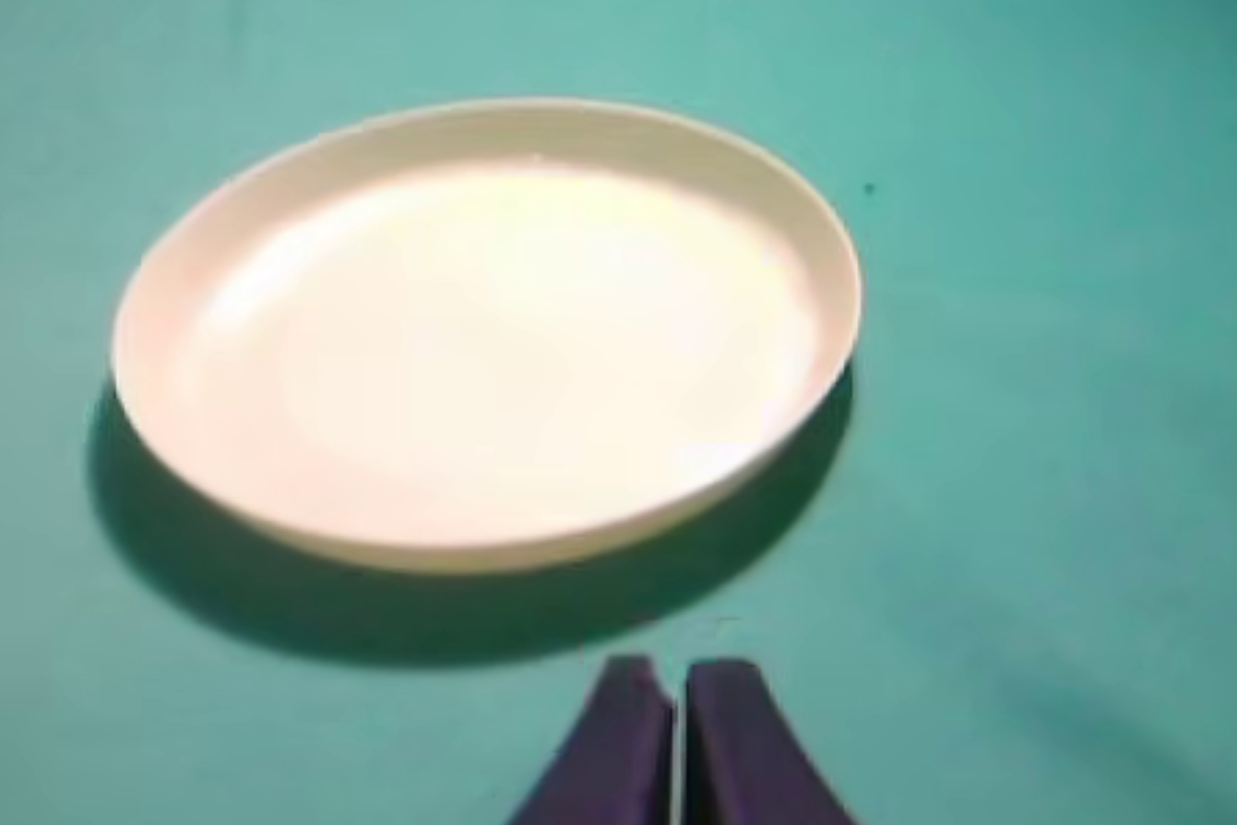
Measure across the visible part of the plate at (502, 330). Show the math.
Physical size ~ 16.8 cm
Edges: (114, 336), (853, 336)
Apparent size = 853 - 114 = 739 px
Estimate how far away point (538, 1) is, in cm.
49.1
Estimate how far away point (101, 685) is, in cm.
27.2
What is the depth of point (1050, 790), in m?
0.255
